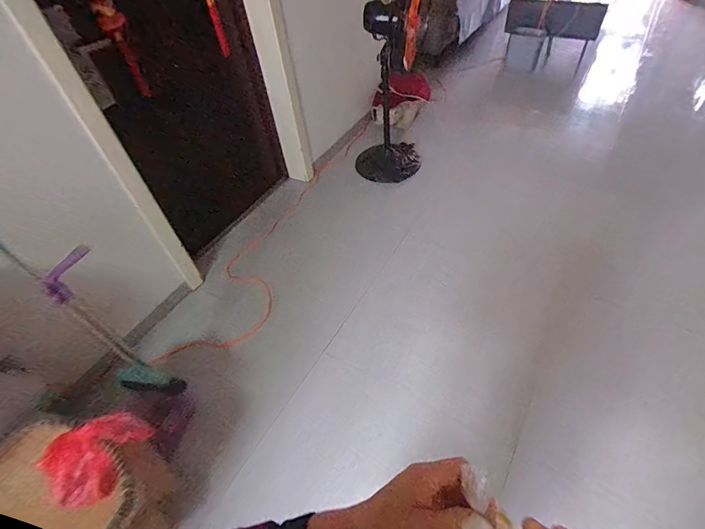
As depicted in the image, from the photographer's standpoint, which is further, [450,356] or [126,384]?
[450,356]

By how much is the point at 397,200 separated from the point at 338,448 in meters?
1.67

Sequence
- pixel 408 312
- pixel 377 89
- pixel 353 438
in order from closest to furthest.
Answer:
pixel 353 438 < pixel 408 312 < pixel 377 89

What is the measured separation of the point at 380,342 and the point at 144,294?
115.2cm

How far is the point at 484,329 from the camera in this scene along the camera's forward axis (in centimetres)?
192.6

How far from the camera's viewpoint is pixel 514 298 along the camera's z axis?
80.79 inches

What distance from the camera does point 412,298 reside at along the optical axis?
2.03 metres

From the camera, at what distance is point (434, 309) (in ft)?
6.54

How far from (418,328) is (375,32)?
1.58m

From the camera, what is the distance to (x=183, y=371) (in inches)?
67.79

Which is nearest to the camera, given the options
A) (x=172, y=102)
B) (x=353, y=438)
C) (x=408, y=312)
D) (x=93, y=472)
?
(x=93, y=472)

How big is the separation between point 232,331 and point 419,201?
1607 mm

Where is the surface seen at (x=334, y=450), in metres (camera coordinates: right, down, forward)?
(-0.074, 0.791, 1.598)

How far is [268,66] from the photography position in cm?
194.4

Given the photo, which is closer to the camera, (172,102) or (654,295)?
(172,102)

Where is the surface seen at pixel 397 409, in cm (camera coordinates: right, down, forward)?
(20.4, 65.9, 170.5)

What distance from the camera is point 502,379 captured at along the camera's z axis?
5.628 ft

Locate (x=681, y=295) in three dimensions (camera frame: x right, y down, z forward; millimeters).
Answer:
(1792, 172, 2036)

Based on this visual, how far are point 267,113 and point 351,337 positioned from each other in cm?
130.8

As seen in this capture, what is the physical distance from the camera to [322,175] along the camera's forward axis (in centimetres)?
259.0

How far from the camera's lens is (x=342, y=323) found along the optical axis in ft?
5.75

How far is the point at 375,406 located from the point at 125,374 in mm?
1016

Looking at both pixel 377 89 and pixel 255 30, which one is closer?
pixel 255 30
